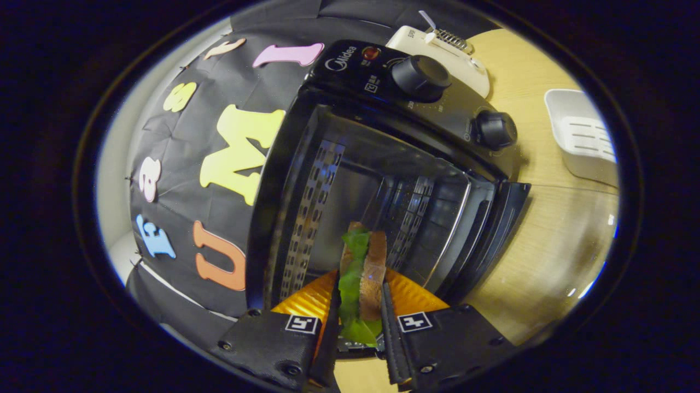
Question: Depth of the sandwich near (361, 273) from the viewer?
Answer: 11.0cm.

Question: Say the depth of the point at (333, 293).
Answer: 9.8cm.

Question: which is nearer, the point at (476, 126) or the point at (249, 126)
Answer: The point at (476, 126).

Question: How far away from the viewer does the point at (243, 95) sit?
Answer: 45.1cm.

Question: Depth reading at the point at (263, 91)?
Answer: 45.3cm.

Question: What's the camera depth reading for the point at (224, 191)?
Answer: 51.8cm.

Question: Could you tell me how far apart the point at (224, 191) and the sandwich near (361, 273) really are?
Answer: 63.0cm.

Question: Give me the depth of the point at (210, 132).
Answer: 47.0cm.

